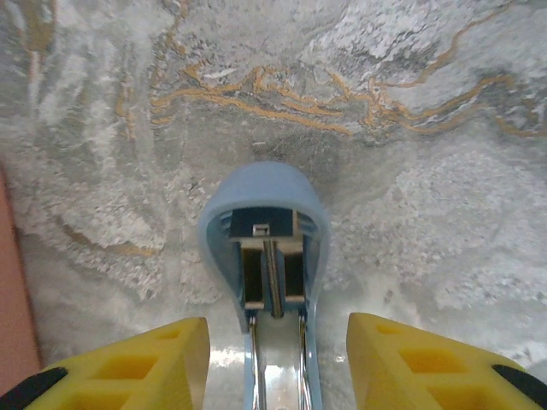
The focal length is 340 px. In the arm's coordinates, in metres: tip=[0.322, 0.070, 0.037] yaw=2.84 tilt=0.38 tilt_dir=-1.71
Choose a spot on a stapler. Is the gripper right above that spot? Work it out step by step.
Stapler: pixel (266, 214)
Where the gripper would land: (279, 320)
Offset right in the picture ~ -0.001 m
Offset up in the picture ~ 0.034 m
Picture right, in the arm's axes = (cos(yaw), sin(yaw)) = (cos(2.84), sin(2.84)) = (-0.955, 0.297)
Picture up, in the arm's axes = (-sin(yaw), cos(yaw)) = (-0.297, -0.955)
Move = offset right * picture right + offset up * picture up = -0.001 * (-0.955, 0.297) + 0.034 * (-0.297, -0.955) = (-0.009, -0.033) m
New position = tip + move = (0.322, 0.070) + (-0.009, -0.033) = (0.313, 0.037) m
Length of the move = sqrt((-0.009)**2 + (-0.033)**2) = 0.034 m
Lined up (within 0.02 m)? 0.034 >= 0.02, so no
